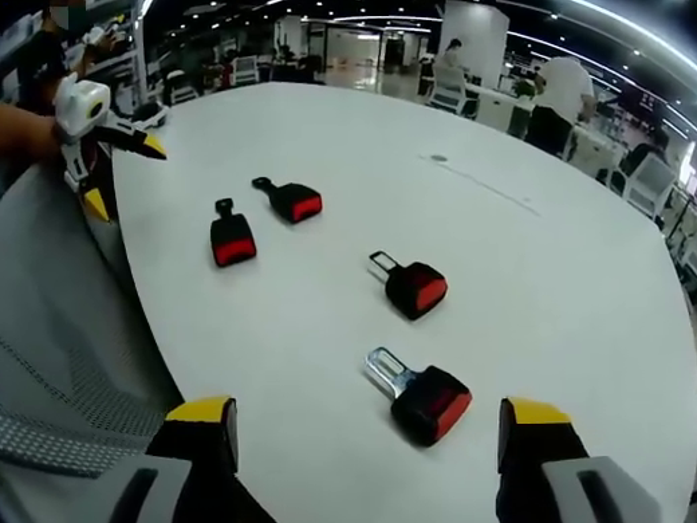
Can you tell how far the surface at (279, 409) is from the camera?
Maybe 202mm.
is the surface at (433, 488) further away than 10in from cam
No
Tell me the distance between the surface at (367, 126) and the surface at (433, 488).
Around 894mm, point to point.
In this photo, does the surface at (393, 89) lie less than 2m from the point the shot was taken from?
No
